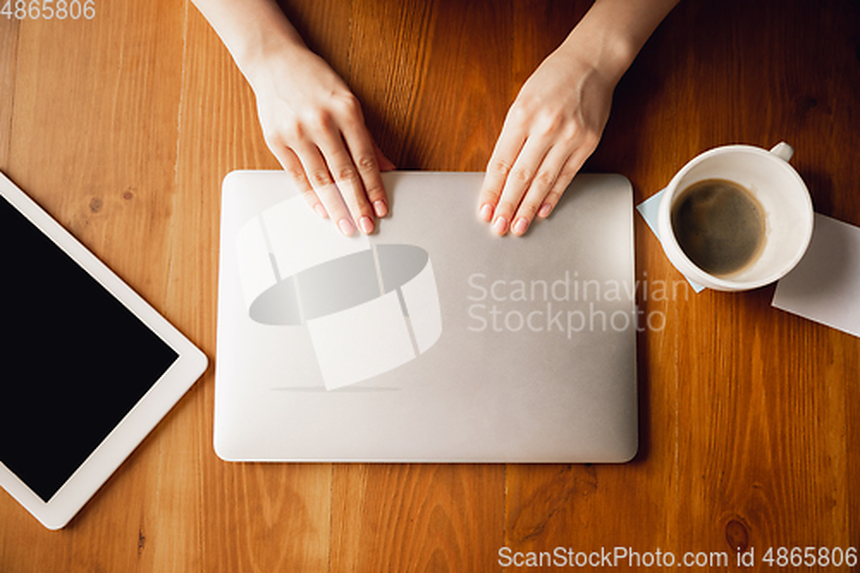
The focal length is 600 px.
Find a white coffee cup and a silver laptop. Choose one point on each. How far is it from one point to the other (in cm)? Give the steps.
White coffee cup: pixel (771, 198), depth ≈ 44.3 cm
Silver laptop: pixel (425, 329), depth ≈ 44.2 cm
Difference in the image plane ≈ 27.1 cm
Depth difference = 44.3 − 44.2 = 0.1 cm
Distance = √(difference in the image plane² + depth difference²) = √(27.1² + 0.1²) = 27.1 cm
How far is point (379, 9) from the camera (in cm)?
49.5
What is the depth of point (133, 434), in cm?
46.0
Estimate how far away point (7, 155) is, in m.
0.490
